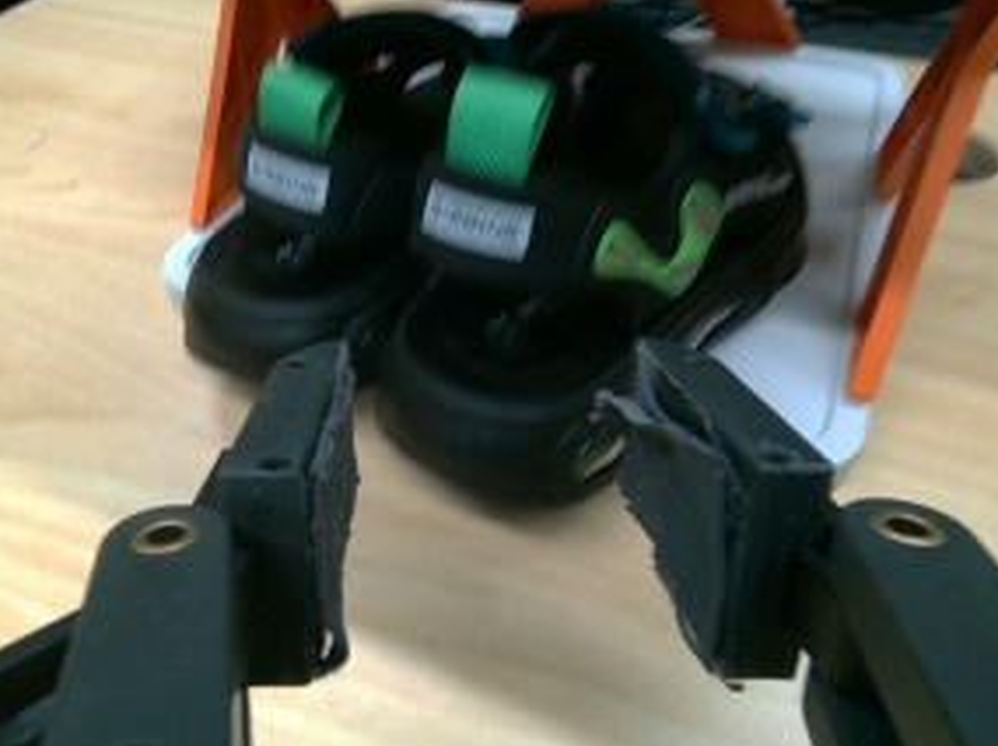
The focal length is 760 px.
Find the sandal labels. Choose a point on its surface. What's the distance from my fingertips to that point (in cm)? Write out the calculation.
Where the fingertips would meet: at (489, 390), depth ≈ 11.2 cm
Sandal labels: at (474, 218), depth ≈ 18.3 cm
Ahead = object depth - fingertip depth = 18.3 - 11.2 = 7.1 cm
Right of the fingertips ≈ 0.2 cm
Down from the fingertips ≈ -3.7 cm
Total distance = sqrt(ahead^2 + right^2 + down^2) = sqrt(7.1^2 + 0.2^2 + (-3.7)^2) = 8.0 cm
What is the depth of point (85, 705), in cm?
5.0
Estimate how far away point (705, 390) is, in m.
0.091
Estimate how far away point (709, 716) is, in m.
0.172
